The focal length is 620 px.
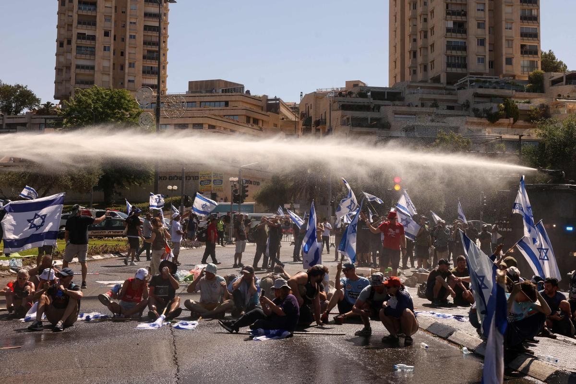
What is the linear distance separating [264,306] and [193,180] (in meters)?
53.3

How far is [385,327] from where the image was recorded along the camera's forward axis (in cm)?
932

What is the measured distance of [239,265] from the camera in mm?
19234

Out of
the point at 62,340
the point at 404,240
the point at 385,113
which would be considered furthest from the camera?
the point at 385,113

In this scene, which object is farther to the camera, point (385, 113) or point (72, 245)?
point (385, 113)

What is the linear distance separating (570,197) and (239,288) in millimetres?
8837

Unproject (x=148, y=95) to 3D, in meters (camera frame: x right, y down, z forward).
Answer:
(-6.27, -4.35, 27.80)

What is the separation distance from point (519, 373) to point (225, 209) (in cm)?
3892

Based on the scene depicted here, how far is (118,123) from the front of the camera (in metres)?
59.4

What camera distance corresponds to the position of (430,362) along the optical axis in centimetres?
767

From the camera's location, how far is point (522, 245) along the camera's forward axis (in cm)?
1080

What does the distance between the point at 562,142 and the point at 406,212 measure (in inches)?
1279

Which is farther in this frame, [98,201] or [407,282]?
[98,201]

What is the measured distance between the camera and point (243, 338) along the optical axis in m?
8.99

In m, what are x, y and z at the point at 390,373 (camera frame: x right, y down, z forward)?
(1.17, 2.08, 7.07)

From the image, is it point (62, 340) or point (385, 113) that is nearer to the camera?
point (62, 340)

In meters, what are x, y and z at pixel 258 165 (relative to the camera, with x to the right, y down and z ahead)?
(-3.11, -2.81, 65.19)

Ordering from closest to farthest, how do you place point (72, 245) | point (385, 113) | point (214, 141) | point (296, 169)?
1. point (72, 245)
2. point (214, 141)
3. point (296, 169)
4. point (385, 113)

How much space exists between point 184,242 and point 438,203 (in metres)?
21.2

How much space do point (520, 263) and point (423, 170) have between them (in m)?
31.4

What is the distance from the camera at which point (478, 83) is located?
3093 inches

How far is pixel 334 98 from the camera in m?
79.3

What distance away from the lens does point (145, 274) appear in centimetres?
1075
